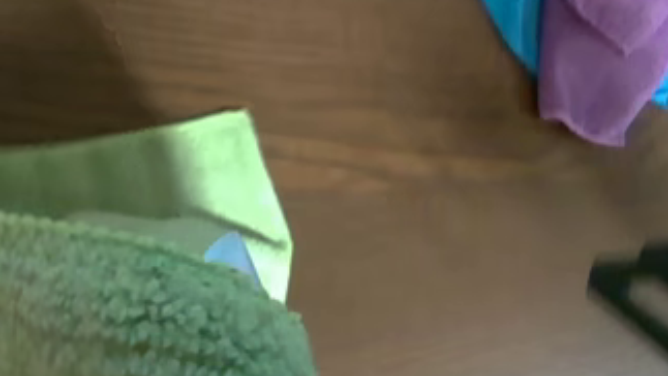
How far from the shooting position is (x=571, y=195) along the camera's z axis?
528 millimetres

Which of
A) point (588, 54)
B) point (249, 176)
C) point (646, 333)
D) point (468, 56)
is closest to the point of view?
point (646, 333)

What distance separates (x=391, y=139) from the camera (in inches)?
17.06

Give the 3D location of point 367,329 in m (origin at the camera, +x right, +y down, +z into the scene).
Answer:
(0.018, 0.082, 0.398)

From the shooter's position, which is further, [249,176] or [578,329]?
[578,329]

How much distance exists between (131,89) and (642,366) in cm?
43.5

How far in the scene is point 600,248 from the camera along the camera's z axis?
53.6 centimetres

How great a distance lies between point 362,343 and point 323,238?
2.57 inches

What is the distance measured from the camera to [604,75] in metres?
0.53

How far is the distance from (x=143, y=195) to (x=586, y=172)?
35.9 centimetres

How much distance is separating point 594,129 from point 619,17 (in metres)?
0.09

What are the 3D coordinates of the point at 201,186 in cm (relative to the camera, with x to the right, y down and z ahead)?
(-7.0, -0.1, 34.8)

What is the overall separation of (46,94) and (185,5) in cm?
9.5

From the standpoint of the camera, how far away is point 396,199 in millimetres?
427

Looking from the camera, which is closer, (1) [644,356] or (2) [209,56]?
(2) [209,56]

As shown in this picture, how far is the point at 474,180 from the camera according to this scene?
47.0 cm

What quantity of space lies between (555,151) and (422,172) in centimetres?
13.7

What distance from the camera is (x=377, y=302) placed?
1.330 ft

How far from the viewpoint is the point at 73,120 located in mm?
317

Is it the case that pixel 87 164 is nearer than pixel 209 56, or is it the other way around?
pixel 87 164

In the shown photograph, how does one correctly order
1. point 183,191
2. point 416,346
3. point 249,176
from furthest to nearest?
1. point 416,346
2. point 249,176
3. point 183,191

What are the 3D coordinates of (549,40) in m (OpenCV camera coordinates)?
(0.158, -0.110, 0.518)

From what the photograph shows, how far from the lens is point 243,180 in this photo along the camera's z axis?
364 millimetres
